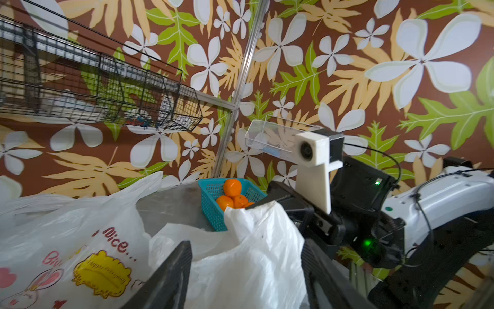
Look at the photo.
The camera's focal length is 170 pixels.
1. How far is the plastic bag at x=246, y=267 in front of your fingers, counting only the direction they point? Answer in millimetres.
Around 17 millimetres forward.
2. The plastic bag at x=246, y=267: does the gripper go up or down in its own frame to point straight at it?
It's down in the gripper's frame.
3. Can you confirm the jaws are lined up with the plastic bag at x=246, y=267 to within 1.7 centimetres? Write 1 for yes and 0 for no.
0
